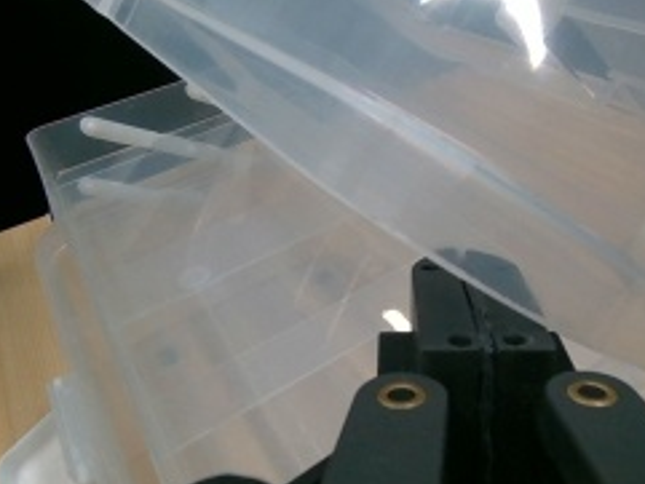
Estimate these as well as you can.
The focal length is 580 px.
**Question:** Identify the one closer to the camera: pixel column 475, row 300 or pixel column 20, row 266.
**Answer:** Pixel column 475, row 300.

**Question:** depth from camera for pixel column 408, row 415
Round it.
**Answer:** 6 centimetres.

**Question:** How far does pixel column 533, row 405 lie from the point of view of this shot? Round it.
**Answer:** 7 centimetres.

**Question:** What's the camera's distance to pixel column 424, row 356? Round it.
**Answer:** 8 centimetres.

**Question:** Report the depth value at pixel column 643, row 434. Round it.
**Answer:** 6 centimetres.

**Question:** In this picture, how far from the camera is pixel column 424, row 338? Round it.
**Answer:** 8 centimetres.

